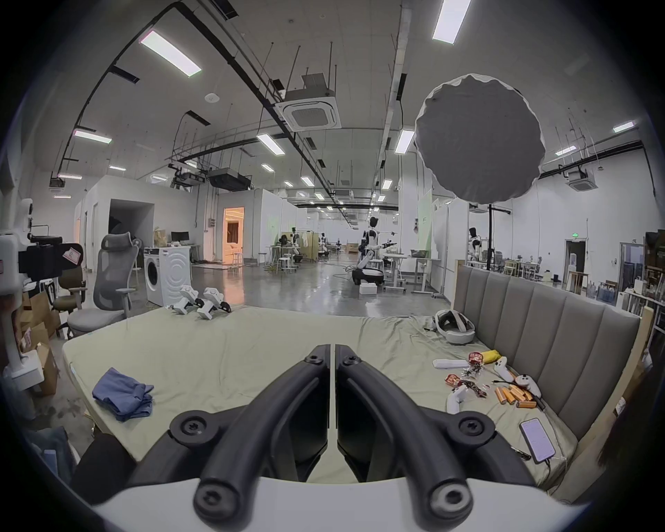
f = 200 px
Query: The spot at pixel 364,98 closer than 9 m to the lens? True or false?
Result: true
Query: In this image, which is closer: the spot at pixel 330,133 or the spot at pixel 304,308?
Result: spot at pixel 304,308
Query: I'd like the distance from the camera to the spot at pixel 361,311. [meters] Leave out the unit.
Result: 2.75
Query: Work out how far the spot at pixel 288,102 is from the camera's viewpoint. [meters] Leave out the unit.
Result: 2.42
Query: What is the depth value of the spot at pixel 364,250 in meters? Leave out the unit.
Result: 4.59
